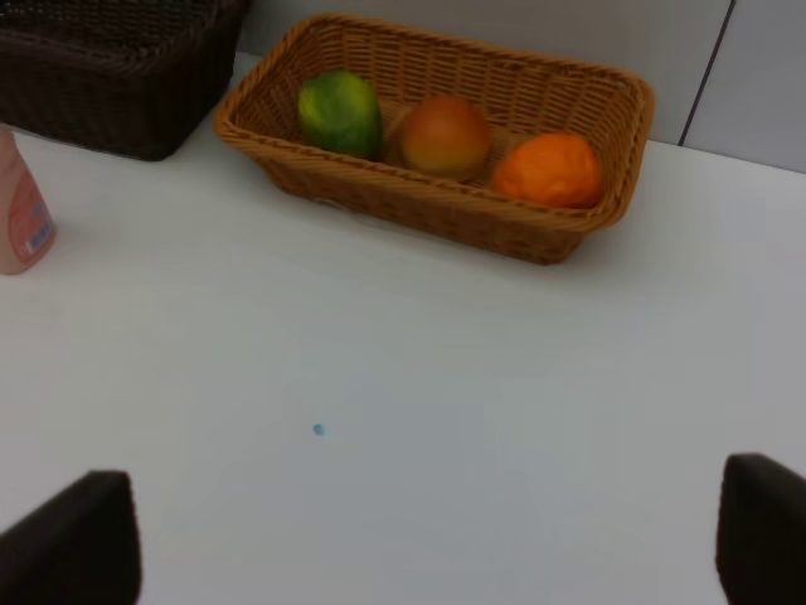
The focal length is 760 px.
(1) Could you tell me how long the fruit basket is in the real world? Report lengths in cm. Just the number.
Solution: 28.1
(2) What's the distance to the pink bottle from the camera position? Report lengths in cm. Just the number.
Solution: 47.8
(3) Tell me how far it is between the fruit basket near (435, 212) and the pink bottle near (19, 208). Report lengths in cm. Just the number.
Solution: 26.1
